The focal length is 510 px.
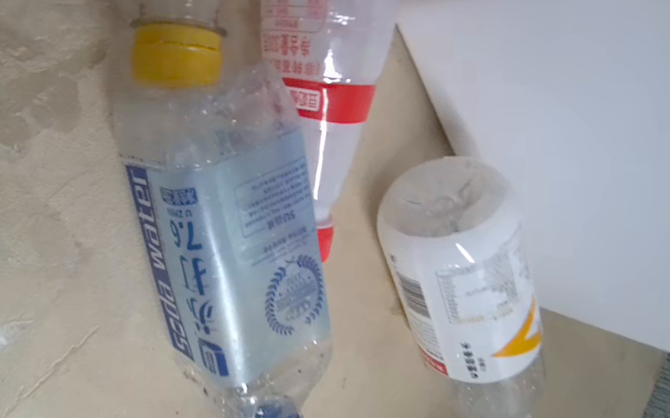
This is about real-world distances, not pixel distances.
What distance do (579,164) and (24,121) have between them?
0.26 meters

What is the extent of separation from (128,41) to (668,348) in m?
0.36

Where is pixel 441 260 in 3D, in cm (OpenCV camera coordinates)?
(4.8, 2.3, 26.9)

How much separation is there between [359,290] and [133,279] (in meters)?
0.14

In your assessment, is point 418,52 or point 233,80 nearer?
point 233,80

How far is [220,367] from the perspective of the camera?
17.4 cm

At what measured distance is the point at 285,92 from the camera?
18.5cm

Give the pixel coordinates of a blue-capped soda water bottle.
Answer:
[230,258]

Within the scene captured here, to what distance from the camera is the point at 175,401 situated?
8.65 inches

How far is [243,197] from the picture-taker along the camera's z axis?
0.17 m

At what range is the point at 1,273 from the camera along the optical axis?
6.23 inches

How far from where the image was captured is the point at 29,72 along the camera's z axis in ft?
0.52

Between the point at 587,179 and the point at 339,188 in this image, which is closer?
the point at 339,188

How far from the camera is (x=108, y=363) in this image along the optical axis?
193mm

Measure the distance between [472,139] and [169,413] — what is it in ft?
0.71

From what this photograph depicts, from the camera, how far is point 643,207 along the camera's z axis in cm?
28.6

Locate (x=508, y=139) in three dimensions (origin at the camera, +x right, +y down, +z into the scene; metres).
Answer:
(0.086, -0.034, 0.300)

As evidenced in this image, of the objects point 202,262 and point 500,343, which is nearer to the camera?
point 202,262
